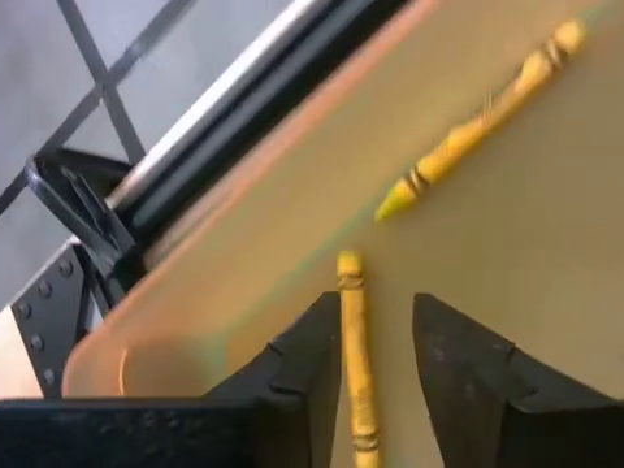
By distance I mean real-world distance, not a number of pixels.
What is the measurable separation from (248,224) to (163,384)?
74 millimetres

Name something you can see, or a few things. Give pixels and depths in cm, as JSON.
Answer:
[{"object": "yellow crayon", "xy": [358, 364], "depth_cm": 15.7}]

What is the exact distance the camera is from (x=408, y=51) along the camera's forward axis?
5.21 inches

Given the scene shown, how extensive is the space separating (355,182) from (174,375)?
107mm

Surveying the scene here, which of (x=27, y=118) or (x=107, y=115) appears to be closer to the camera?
(x=107, y=115)

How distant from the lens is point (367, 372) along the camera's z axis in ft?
0.517

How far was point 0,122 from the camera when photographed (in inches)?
70.93

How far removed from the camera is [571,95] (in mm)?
135

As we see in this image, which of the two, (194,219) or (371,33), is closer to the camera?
(371,33)

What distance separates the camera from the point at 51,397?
0.223 metres

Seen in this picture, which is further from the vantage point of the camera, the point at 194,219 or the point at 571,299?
the point at 194,219

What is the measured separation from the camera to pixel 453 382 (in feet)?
0.250

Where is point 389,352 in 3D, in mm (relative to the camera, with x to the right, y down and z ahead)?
(30, 46, 159)

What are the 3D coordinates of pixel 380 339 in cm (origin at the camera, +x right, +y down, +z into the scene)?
(2.7, 4.1, 16.1)

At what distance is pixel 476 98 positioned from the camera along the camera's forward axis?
0.473 feet

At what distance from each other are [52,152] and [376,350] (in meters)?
0.190

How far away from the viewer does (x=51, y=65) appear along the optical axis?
1.661m

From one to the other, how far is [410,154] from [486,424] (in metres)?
0.108
